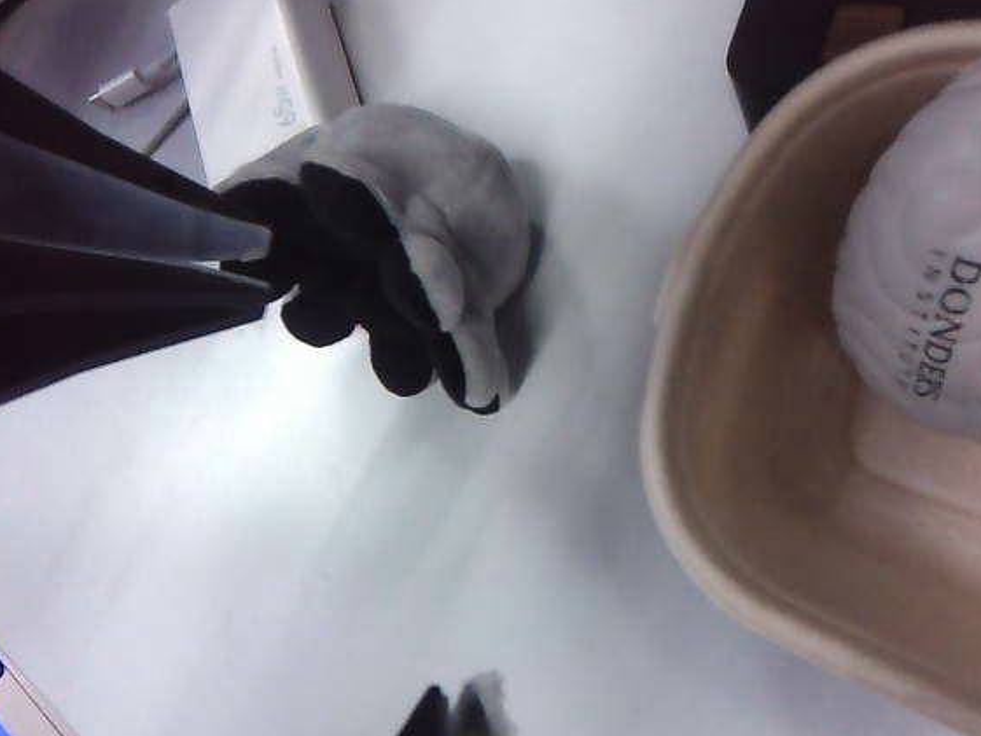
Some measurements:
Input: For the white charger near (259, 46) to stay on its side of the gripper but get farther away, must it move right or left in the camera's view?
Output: left
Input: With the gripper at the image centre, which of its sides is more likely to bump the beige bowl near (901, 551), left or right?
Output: right
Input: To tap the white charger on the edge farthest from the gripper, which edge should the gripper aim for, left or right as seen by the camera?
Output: left
